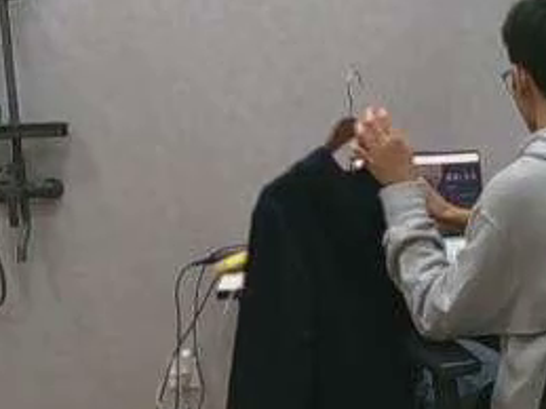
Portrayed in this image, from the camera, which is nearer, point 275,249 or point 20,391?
point 275,249

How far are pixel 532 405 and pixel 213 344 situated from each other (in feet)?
4.160

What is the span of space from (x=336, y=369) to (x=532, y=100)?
0.540 m

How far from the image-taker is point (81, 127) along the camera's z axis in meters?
2.300

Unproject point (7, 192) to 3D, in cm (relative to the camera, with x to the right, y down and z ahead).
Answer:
(-69.3, -2.8, 225.9)

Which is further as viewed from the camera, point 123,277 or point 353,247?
point 123,277

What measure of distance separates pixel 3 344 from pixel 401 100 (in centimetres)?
130.0

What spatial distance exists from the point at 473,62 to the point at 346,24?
35.8 cm

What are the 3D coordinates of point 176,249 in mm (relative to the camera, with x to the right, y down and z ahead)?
(-261, 128, 2326)

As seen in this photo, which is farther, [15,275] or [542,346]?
[15,275]

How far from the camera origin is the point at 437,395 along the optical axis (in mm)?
1276

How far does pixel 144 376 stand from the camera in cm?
237.1

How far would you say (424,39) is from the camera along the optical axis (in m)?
2.227

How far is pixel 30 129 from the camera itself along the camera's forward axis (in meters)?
2.185

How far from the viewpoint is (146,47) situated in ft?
7.441

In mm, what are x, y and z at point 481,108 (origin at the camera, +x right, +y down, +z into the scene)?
(575, -262, 2240)

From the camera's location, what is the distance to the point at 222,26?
2.251 meters

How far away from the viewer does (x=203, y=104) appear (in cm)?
227.7

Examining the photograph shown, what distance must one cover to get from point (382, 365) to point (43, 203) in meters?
1.289

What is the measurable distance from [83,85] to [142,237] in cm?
43.7

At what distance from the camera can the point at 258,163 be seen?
2.282m
